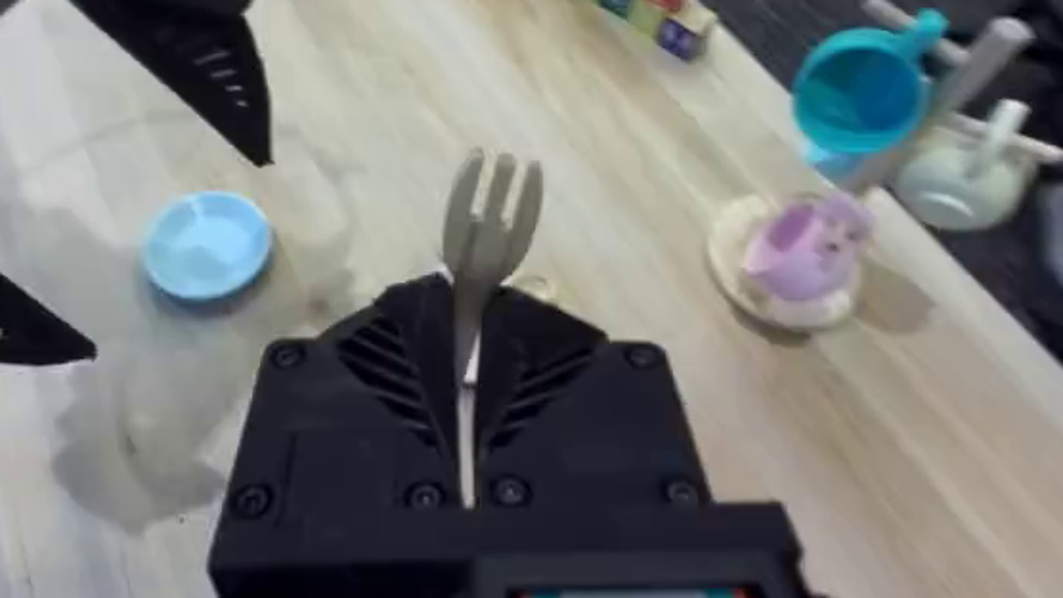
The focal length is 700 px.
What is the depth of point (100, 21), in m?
0.266
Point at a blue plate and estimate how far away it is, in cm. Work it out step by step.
Position in the image: (209, 243)
Endpoints: (142, 249), (272, 249)
Size in the image = 272 - 142 = 130 px
Real size ≈ 8.1 cm
Distance = focal length * real size / size in the image = 700 * 8.1 / 130 = 43.6 cm
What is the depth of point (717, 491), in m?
0.390
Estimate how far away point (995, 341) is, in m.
0.448
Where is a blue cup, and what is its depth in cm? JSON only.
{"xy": [865, 79], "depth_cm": 34.2}
